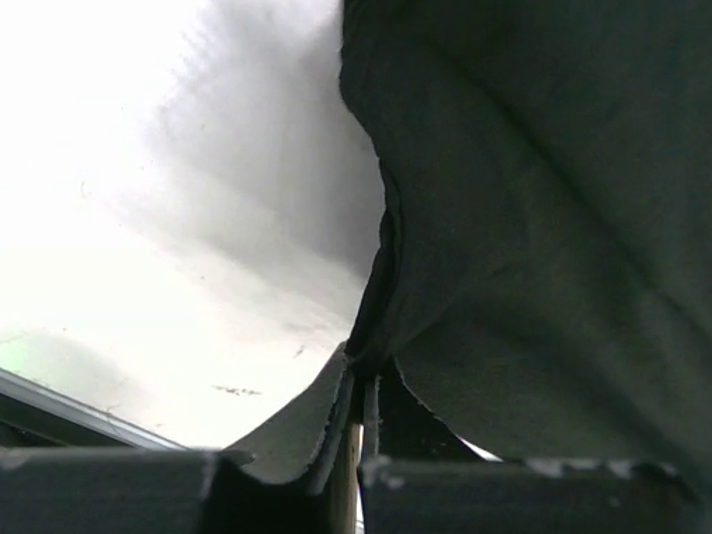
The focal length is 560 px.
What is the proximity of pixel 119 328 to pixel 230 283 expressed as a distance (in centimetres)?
4.0

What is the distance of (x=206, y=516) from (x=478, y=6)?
140 mm

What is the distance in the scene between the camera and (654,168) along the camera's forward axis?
0.562 ft

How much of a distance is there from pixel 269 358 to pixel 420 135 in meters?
0.094

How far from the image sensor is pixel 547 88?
157 millimetres

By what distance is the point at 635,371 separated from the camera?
21.6 cm

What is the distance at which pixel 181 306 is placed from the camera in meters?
0.179

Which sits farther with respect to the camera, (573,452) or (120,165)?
(573,452)

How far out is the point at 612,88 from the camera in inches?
6.17

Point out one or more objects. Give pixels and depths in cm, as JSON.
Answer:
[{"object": "black cloth", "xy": [575, 197], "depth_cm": 17.7}]

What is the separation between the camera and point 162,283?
173 millimetres

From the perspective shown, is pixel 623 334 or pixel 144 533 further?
pixel 623 334

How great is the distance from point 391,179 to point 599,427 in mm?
154

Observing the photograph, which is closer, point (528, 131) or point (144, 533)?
point (144, 533)

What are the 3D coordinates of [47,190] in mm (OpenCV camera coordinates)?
(-82, -20, 151)

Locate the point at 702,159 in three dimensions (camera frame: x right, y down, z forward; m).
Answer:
(0.112, -0.035, 0.173)

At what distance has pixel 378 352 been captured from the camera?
13.0 cm

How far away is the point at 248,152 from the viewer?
0.498 feet
